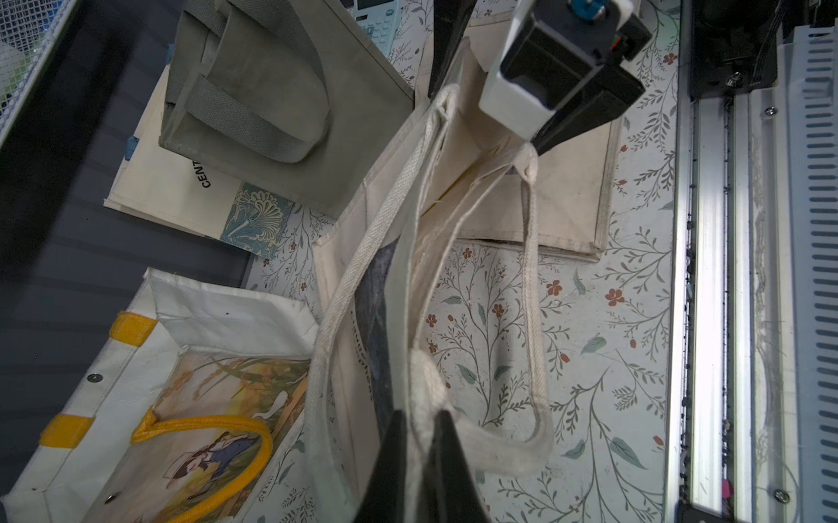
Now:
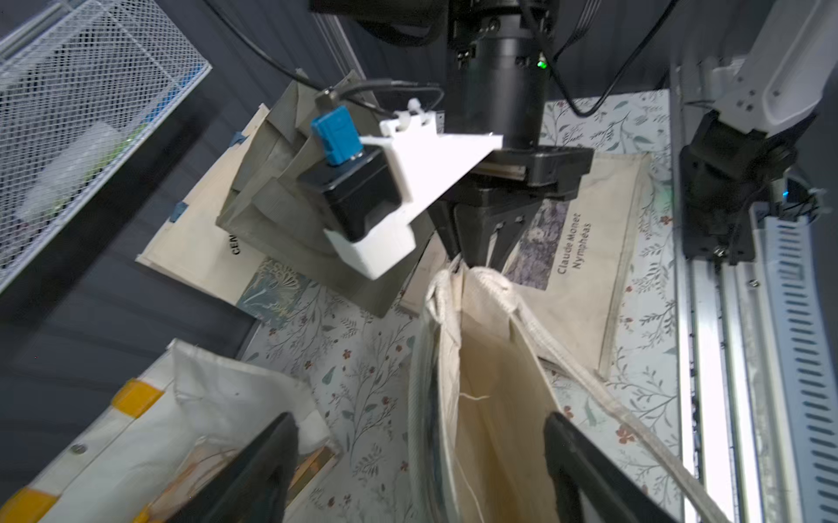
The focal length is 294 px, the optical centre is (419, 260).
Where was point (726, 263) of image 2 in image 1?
[739, 95]
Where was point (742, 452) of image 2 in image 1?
[736, 294]
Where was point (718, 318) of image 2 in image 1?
[724, 162]
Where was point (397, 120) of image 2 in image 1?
out of view
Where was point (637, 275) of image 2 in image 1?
[633, 131]
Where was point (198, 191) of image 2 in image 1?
[146, 122]
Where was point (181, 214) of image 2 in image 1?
[134, 149]
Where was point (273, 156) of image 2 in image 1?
[205, 55]
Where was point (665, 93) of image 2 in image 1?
out of view
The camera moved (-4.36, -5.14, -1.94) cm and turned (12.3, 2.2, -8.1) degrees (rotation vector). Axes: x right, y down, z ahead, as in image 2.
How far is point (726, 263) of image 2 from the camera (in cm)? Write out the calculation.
In image 1: (739, 95)
Lens distortion: small, but non-square pixels can throw off triangulation
Depth by eye: about 39.0 cm
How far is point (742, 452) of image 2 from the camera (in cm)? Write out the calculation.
In image 1: (736, 294)
Lens distortion: small, but non-square pixels can throw off triangulation
Depth by eye: about 30.9 cm
